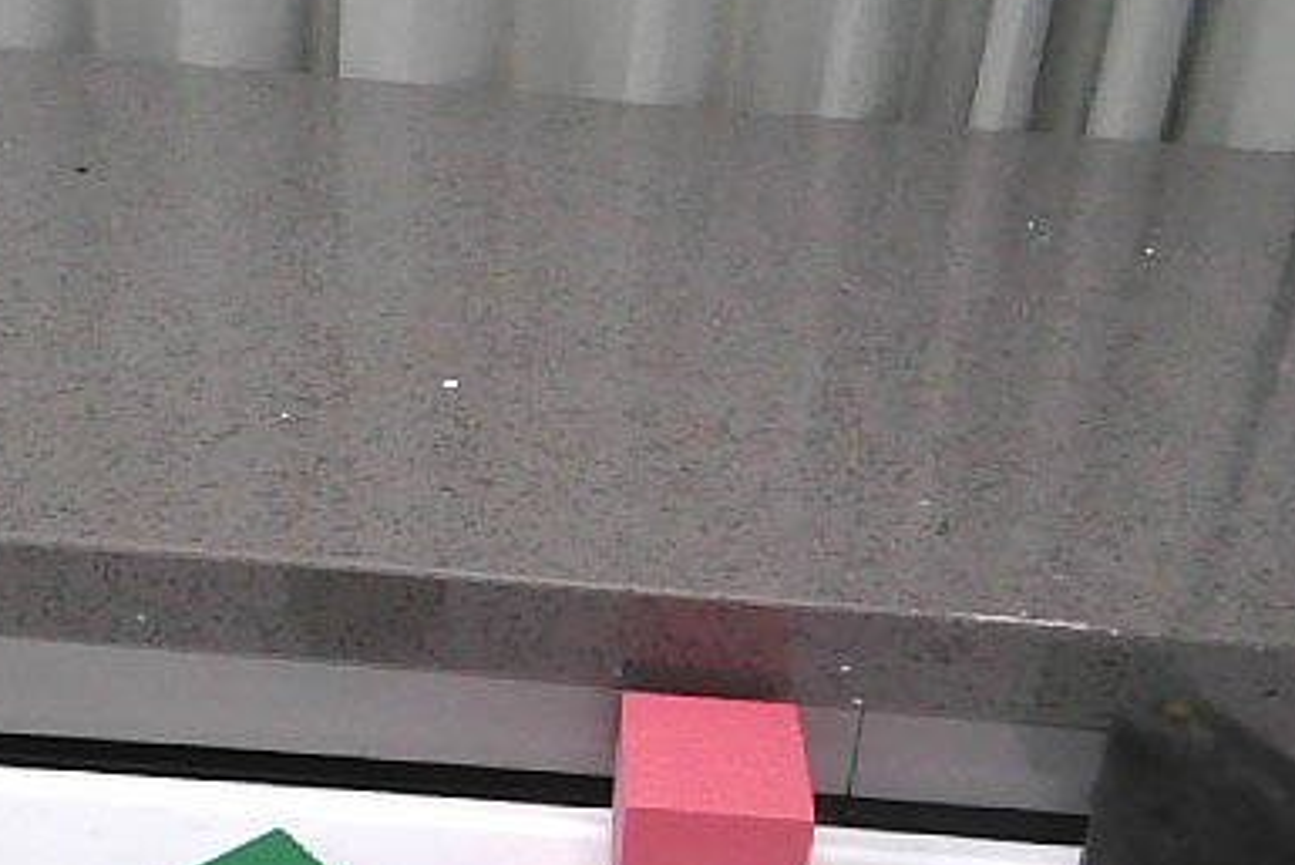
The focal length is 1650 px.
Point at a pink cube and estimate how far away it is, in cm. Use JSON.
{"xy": [711, 769], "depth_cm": 52.7}
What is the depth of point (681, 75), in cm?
112.4
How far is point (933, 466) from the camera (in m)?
0.654
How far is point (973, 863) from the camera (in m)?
0.585
